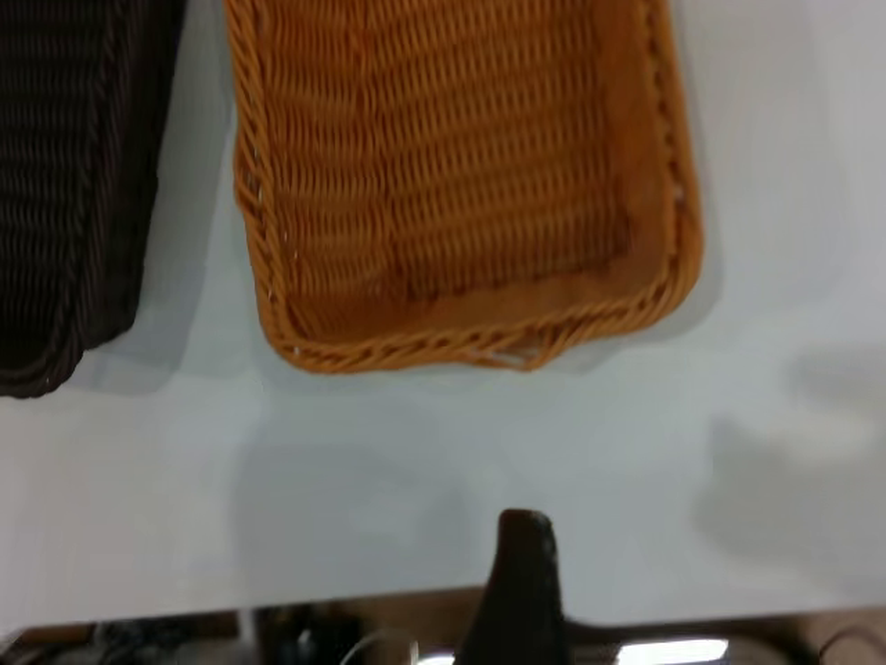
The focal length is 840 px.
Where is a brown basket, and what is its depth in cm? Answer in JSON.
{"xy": [457, 180], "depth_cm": 44.9}
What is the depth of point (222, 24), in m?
0.512
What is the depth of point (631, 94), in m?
0.359
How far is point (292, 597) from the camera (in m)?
0.482
